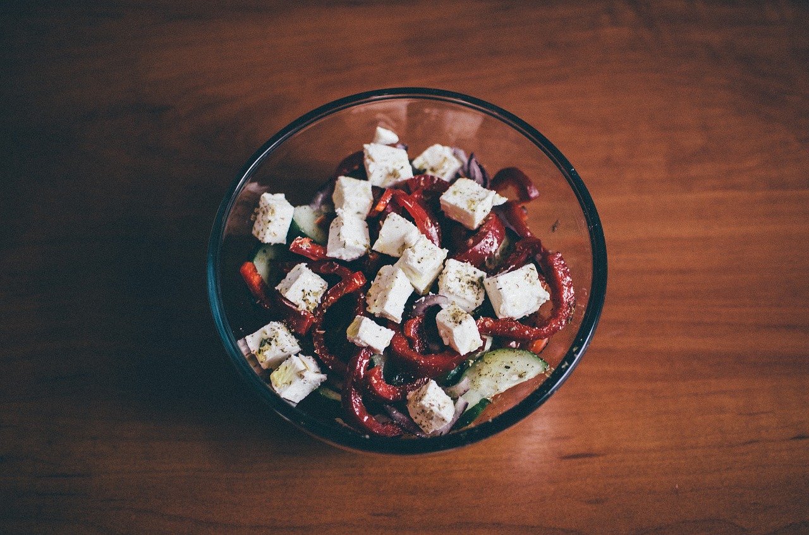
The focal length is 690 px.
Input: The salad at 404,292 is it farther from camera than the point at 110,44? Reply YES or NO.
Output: NO
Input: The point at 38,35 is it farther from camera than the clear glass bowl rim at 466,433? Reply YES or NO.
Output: YES
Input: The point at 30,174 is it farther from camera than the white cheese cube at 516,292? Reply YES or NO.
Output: YES
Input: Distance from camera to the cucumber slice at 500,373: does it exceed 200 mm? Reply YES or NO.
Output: YES
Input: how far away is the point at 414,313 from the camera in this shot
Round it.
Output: 30 cm
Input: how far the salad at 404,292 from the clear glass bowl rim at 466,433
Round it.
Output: 6 cm
